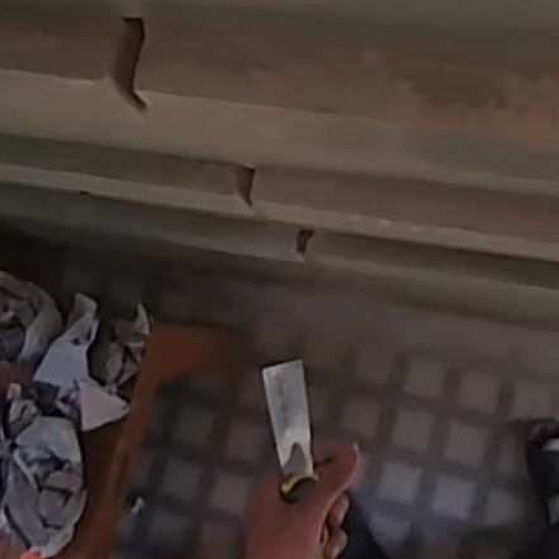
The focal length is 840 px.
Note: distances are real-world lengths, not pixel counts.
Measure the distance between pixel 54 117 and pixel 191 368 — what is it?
88.6cm

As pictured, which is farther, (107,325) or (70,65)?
(107,325)

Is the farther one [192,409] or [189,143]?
[192,409]

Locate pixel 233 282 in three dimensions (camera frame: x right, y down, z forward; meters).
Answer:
(-0.087, 0.006, 1.627)

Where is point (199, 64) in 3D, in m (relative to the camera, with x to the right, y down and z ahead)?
(-0.047, -0.129, 0.513)

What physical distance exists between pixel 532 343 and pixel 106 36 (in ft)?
3.87

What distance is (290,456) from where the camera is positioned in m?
0.65

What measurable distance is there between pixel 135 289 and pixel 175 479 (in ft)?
1.23

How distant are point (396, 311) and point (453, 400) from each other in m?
0.20

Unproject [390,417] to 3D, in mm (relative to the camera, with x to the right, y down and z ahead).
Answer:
(211, 261, 1572)

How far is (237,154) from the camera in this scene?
79.9cm

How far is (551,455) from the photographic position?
4.762 ft

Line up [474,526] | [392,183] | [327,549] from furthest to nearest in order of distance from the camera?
[474,526] → [392,183] → [327,549]

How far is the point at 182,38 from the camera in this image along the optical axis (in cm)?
50.9

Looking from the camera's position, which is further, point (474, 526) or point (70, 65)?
point (474, 526)

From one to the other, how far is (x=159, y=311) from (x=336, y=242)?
61.6cm

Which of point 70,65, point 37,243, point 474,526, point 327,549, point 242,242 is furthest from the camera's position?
point 37,243

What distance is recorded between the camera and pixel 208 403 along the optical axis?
163.8 cm

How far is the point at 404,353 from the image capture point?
1.58 meters

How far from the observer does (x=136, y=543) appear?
5.141ft

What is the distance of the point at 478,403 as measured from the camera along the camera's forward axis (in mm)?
1562

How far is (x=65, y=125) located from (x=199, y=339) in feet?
2.83

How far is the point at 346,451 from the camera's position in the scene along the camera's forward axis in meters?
0.64
